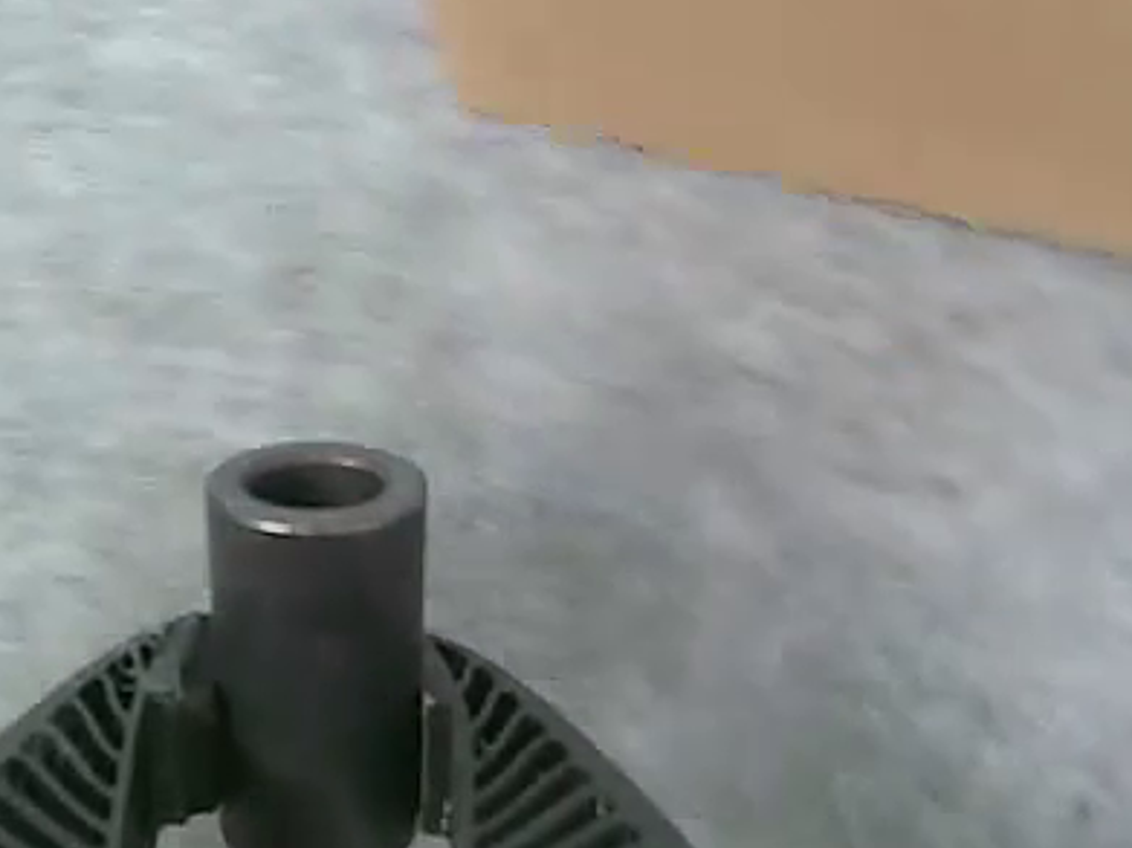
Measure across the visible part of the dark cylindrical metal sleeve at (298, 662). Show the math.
Real span ≈ 2.1 cm
Endpoints: (204, 662), (421, 662)
Apparent span = 421 - 204 = 217 px
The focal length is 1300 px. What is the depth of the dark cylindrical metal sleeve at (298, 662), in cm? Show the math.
Distance = focal length × real span / apparent span = 1300 × 2.1 / 217 = 12.6 cm
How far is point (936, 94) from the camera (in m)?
0.244
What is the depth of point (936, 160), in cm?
25.8
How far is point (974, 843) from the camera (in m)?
0.213
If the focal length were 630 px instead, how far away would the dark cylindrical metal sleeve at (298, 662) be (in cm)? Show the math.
Distance = focal length × real span / apparent span = 630 × 2.1 / 217 = 6.1 cm
